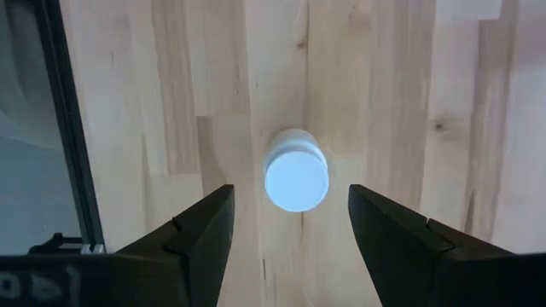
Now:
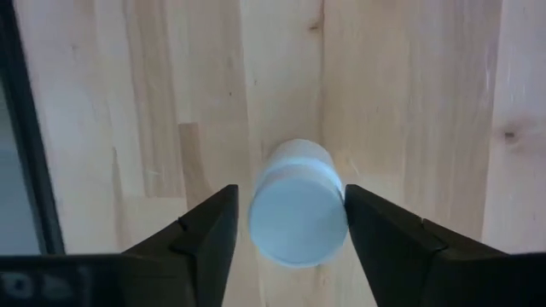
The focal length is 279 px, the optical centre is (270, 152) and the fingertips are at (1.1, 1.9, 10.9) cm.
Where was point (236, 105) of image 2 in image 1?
[242, 101]
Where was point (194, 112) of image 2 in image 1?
[209, 106]
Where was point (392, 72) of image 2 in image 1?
[358, 80]
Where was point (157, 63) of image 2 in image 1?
[179, 67]
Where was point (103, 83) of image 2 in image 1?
[135, 82]
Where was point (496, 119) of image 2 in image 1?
[430, 115]
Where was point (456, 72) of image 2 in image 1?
[403, 80]
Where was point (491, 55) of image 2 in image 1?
[427, 68]
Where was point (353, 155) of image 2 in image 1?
[331, 140]
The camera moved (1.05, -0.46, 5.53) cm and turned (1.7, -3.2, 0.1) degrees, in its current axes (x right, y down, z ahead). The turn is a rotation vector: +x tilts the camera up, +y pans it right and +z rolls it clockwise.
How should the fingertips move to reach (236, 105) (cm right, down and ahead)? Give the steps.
Same point in image 1: (242, 101)
Lens distortion: small
With the camera's turn undone = (242, 101) rotated by (-1.7, 3.2, -0.1) degrees = (258, 110)
Disparity in x = 258 - 236 = 22 px
Pixels from centre = 258 - 270 = -12 px
Depth = (focal length * move right - pixels from centre * move ahead) / disparity = (279 * 1.05 - (-12) * 5.53) / 22 = (292.95 - (-66.36)) / 22 = 359.31 / 22 = 16.3 cm
Right of the camera = (x - centre x) * depth / focal length = (236 - 270) * 16.3 / 279 = -2.0 cm
Down from the camera = (y - centre y) * depth / focal length = (105 - 152) * 16.3 / 279 = -2.7 cm
Offset = (right, down, depth) - fingertips = (-2.0, -2.7, 16.3) - (1.1, 1.9, 10.9) = (-3.1, -4.6, 5.4) cm
Between the fingers? no
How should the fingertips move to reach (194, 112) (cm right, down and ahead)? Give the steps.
Same point in image 1: (209, 106)
Lens distortion: small
With the camera's turn undone = (209, 106) rotated by (-1.7, 3.2, -0.1) degrees = (225, 115)
Disparity in x = 225 - 194 = 31 px
Pixels from centre = 225 - 270 = -45 px
Depth = (focal length * move right - pixels from centre * move ahead) / disparity = (279 * 1.05 - (-45) * 5.53) / 31 = (292.95 - (-248.85)) / 31 = 541.8 / 31 = 17.5 cm
Right of the camera = (x - centre x) * depth / focal length = (194 - 270) * 17.5 / 279 = -4.8 cm
Down from the camera = (y - centre y) * depth / focal length = (112 - 152) * 17.5 / 279 = -2.5 cm
Offset = (right, down, depth) - fingertips = (-4.8, -2.5, 17.5) - (1.1, 1.9, 10.9) = (-5.9, -4.4, 6.6) cm
Between the fingers? no
